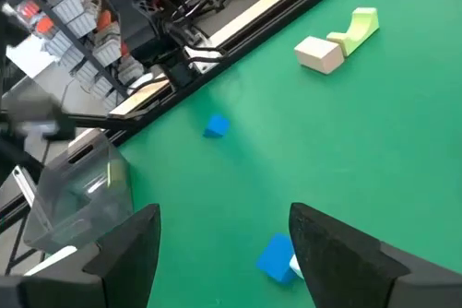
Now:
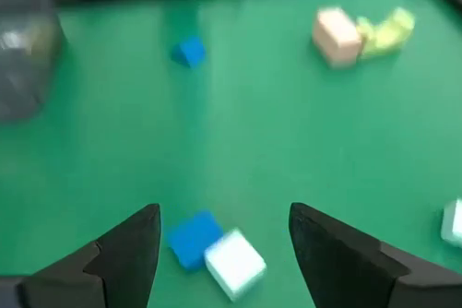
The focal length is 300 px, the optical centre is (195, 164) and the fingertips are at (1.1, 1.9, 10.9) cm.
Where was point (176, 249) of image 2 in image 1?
[268, 271]
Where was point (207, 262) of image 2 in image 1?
[297, 273]
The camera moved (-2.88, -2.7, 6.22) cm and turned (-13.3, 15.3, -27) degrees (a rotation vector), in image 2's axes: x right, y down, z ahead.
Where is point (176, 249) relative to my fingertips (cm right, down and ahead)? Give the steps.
Match in image 1: (268, 271)
Lens distortion: small
With the camera's turn undone = (268, 271) rotated by (13.3, -15.3, 27) degrees = (150, 200)
Disparity in y = 200 - 249 = -49 px
Pixels from centre = 200 - 164 = 36 px
Depth = (focal length · move down - pixels from centre · move ahead) / disparity = (300 · (-2.7) - 36 · 6.22) / (-49) = (-810 - 223.92) / (-49) = -1033.92 / (-49) = 21.1 cm
Right of the camera = (x - centre x) · depth / focal length = (176 - 195) · 21.1 / 300 = -1.3 cm
Down from the camera = (y - centre y) · depth / focal length = (249 - 164) · 21.1 / 300 = 6.0 cm
Offset = (right, down, depth) - fingertips = (-1.3, 6.0, 21.1) - (1.1, 1.9, 10.9) = (-2.4, 4.1, 10.2) cm
If I closed now, would that point be between the fingertips? no
